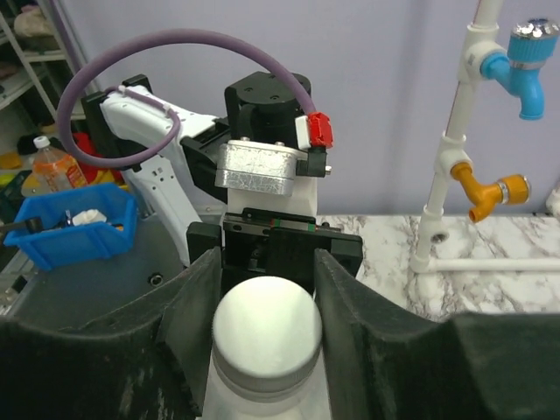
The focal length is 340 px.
The bottle @ <267, 375> lies roughly 2.1 inches from the fingertips.
The white cap @ <267, 330> lies roughly 1.6 inches from the fingertips.
